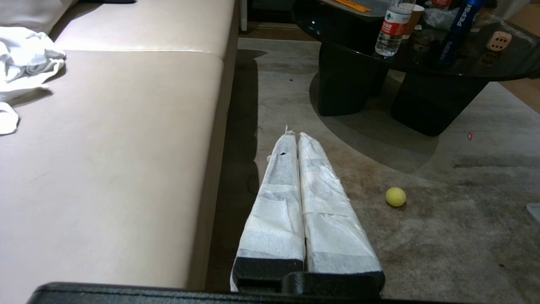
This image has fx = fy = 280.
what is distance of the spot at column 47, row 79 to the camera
60.2 centimetres

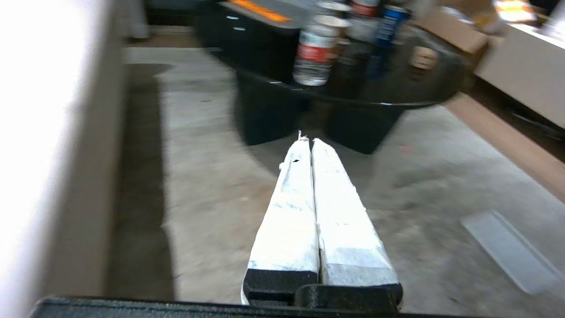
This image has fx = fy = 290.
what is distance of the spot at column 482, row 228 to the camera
101.6 centimetres

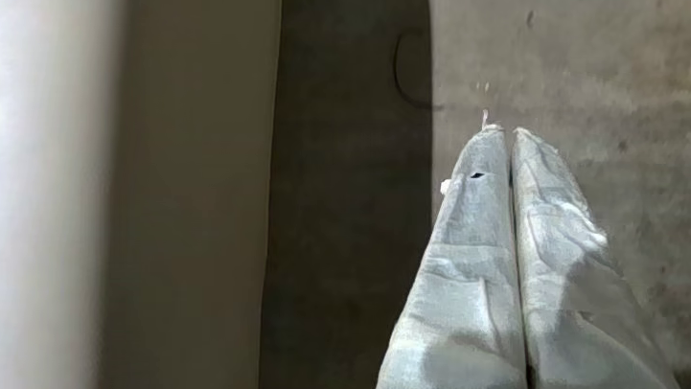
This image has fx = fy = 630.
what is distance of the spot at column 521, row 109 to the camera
63.2 centimetres

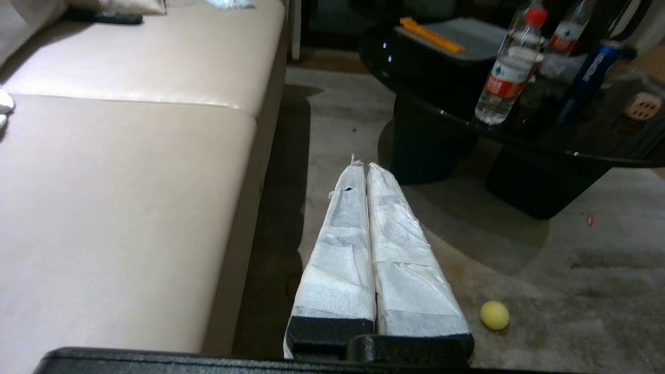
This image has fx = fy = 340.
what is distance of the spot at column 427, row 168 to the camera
114.9 centimetres

